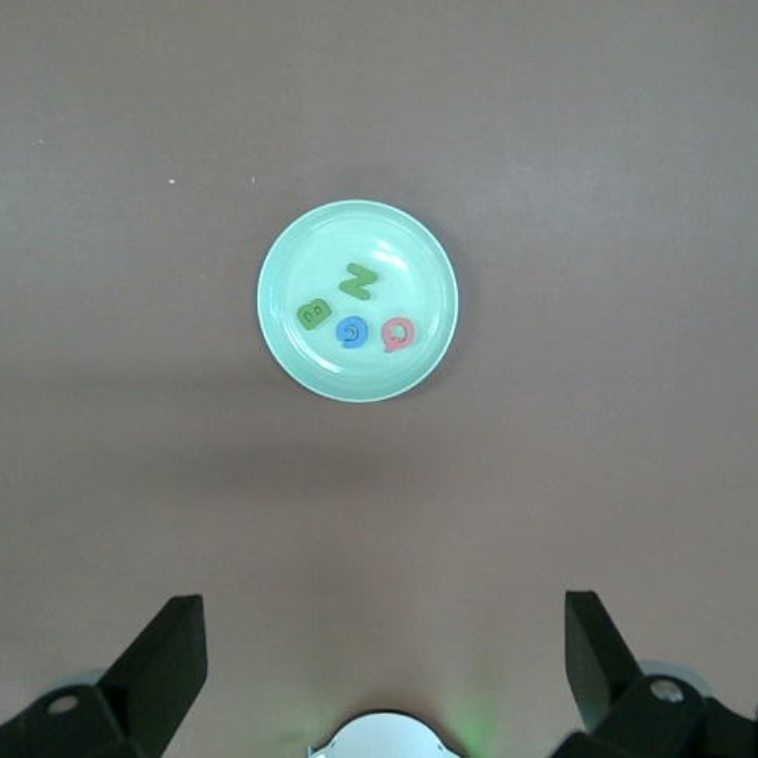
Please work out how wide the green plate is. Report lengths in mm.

I'd say 196 millimetres.

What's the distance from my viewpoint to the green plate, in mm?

That's 620 millimetres.

